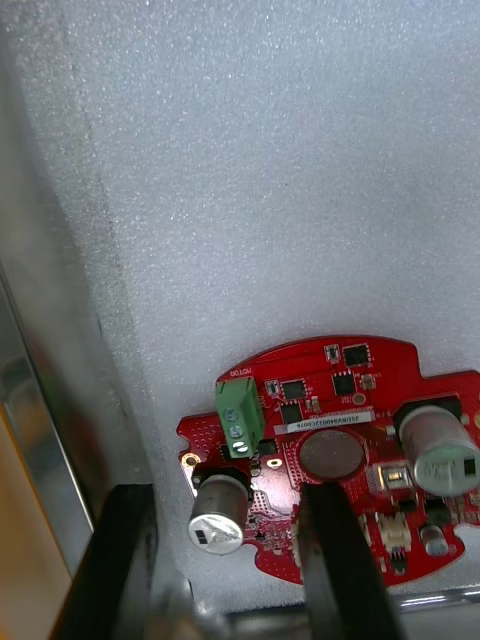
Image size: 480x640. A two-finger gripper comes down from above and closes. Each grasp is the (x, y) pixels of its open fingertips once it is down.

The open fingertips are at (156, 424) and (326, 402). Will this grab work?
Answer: Yes

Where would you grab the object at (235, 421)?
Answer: [[181, 423], [300, 401]]

